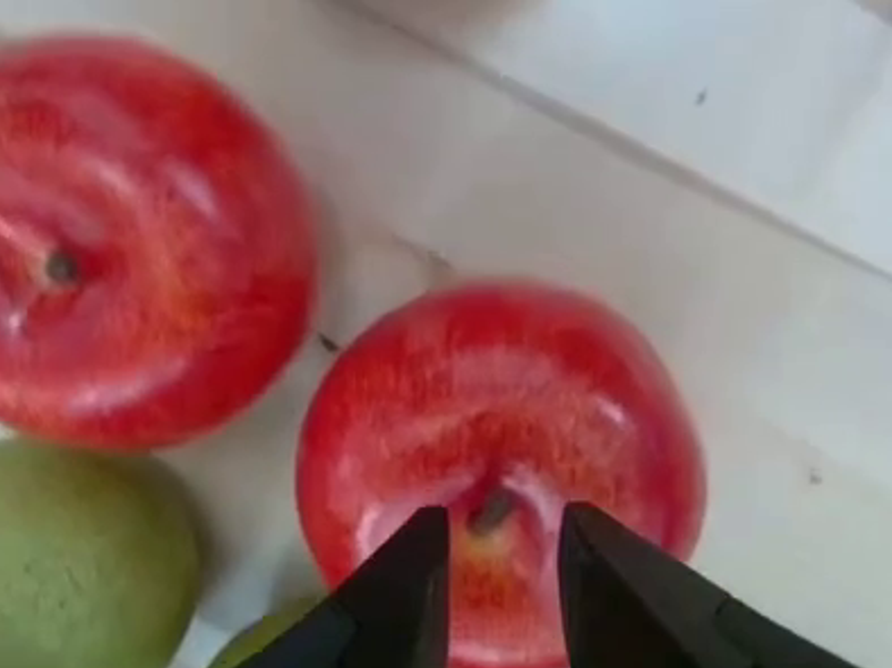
left-right and up-down from the tool axis to the red apple at x=100, y=236	left 2.7 inches, up 1.6 inches
TCP to the stem at x=499, y=506 along tool axis	0.7 inches
forward distance from the jaw tips along the approach axis to the red apple at x=100, y=236	1.2 inches
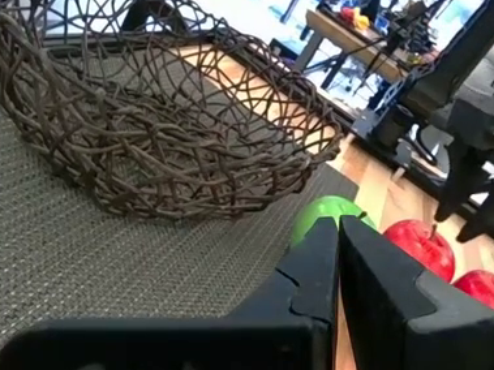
TCP to the green apple at x=329, y=205 along tool axis	9.6 inches
forward distance from the jaw tips along the approach axis to the basket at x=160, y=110	14.8 inches
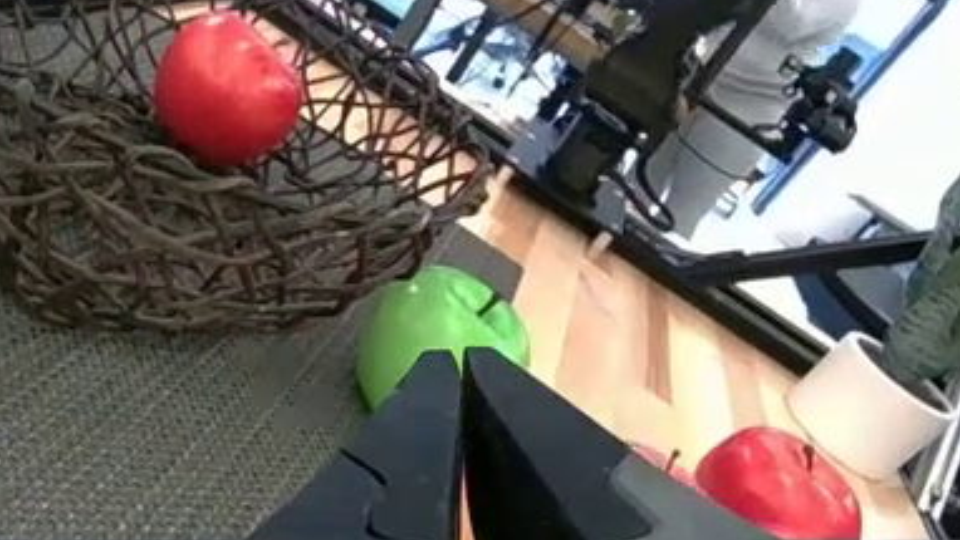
TCP to the red apple at x=767, y=478 along tool axis	9.5 inches
forward distance from the jaw tips along the approach axis to the green apple at x=438, y=310	9.1 inches
